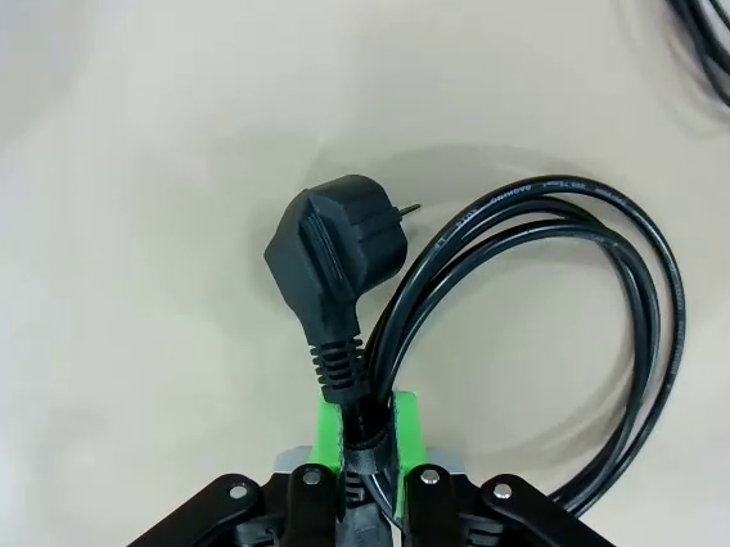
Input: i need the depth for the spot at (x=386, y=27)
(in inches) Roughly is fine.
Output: 6 inches.
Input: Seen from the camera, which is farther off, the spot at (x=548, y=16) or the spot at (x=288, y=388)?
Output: The spot at (x=288, y=388).
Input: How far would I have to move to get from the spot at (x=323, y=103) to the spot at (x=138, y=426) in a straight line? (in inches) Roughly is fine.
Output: 7 inches.
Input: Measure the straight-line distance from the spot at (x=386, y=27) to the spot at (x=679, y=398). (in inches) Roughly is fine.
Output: 9 inches.
